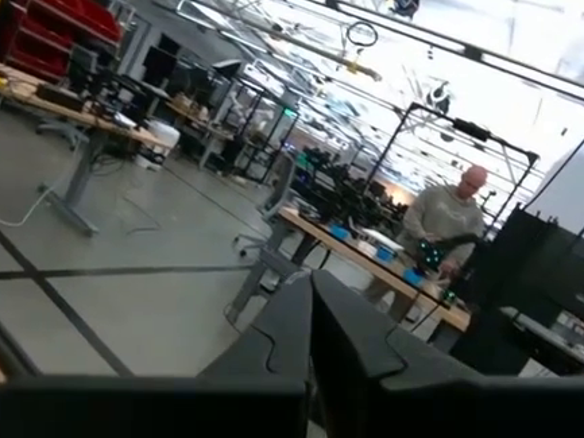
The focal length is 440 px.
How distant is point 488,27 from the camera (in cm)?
401.3

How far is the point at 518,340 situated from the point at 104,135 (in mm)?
2804

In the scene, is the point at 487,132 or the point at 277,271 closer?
the point at 277,271

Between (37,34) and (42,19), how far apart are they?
16.3cm

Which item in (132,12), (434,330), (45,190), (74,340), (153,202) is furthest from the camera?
(132,12)

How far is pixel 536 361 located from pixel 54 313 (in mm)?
2458

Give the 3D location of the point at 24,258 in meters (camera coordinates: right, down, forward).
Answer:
(-1.416, 0.208, 2.202)

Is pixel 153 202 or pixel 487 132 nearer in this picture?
pixel 487 132

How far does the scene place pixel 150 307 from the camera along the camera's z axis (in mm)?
2422

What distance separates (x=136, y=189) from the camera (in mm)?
4275

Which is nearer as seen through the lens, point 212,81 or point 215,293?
point 215,293

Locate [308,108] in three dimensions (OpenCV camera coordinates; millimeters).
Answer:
(186, -1340, 5273)

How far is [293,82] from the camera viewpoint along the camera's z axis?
5.263m

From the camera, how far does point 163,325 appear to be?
7.689 feet

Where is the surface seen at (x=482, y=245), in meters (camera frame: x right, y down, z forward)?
(1.123, 0.159, 2.662)

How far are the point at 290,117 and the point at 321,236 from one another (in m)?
3.111

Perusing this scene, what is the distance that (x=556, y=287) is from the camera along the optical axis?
2328mm

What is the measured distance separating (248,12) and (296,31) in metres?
0.622

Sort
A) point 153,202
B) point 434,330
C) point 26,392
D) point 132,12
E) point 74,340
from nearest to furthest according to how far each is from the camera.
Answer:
point 26,392 < point 74,340 < point 434,330 < point 153,202 < point 132,12

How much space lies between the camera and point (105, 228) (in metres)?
3.064

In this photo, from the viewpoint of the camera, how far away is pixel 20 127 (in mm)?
4149

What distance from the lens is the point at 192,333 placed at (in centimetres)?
242.3

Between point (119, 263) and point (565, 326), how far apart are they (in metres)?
2.514
